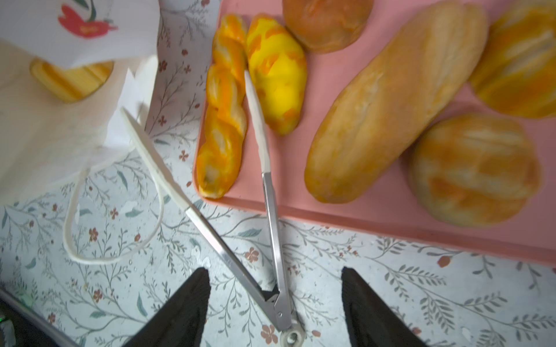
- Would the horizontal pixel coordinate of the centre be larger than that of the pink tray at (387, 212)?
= no
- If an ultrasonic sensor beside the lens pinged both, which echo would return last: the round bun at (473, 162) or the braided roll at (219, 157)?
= the braided roll
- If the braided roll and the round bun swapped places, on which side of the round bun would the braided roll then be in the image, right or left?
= right
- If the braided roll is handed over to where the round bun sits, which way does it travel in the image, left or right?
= right
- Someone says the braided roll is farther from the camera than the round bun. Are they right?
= yes
